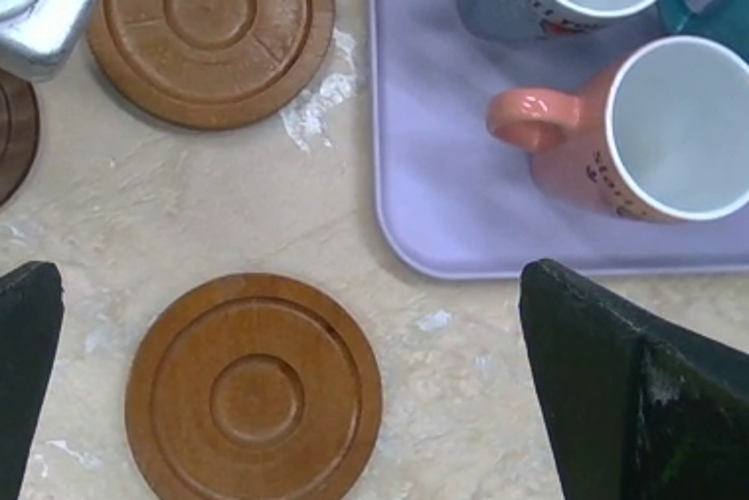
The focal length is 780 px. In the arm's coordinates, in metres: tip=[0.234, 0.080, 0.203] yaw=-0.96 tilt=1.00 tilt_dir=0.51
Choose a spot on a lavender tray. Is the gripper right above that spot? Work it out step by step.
Lavender tray: pixel (465, 216)
Where the gripper would land: (224, 273)
Offset right in the picture ≈ 0.110 m
Offset up in the picture ≈ 0.026 m
Picture right, in the arm's axes = (cos(yaw), sin(yaw)) = (cos(-0.96), sin(-0.96)) = (0.574, -0.819)
Picture up, in the arm's axes = (-sin(yaw), cos(yaw)) = (0.819, 0.574)
Move = offset right × picture right + offset up × picture up = 0.110 × (0.574, -0.819) + 0.026 × (0.819, 0.574) = (0.084, -0.075) m
Goal = tip + move = (0.234, 0.080) + (0.084, -0.075) = (0.318, 0.005) m
Distance to move = √(0.084² + (-0.075)²) = 0.113 m
Lined up (within 0.02 m)? 0.113 ≥ 0.02, so no
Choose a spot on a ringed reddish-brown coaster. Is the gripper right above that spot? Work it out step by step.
Ringed reddish-brown coaster: pixel (253, 400)
Where the gripper would land: (224, 273)
Offset right in the picture ≈ 0.012 m
Offset up in the picture ≈ -0.054 m
Picture right, in the arm's axes = (cos(yaw), sin(yaw)) = (cos(-0.96), sin(-0.96)) = (0.574, -0.819)
Picture up, in the arm's axes = (-sin(yaw), cos(yaw)) = (0.819, 0.574)
Move = offset right × picture right + offset up × picture up = 0.012 × (0.574, -0.819) + (-0.054) × (0.819, 0.574) = (-0.037, -0.041) m
Goal = tip + move = (0.234, 0.080) + (-0.037, -0.041) = (0.197, 0.039) m
Distance to move = √((-0.037)² + (-0.041)²) = 0.055 m
Lined up (within 0.02 m)? 0.055 ≥ 0.02, so no
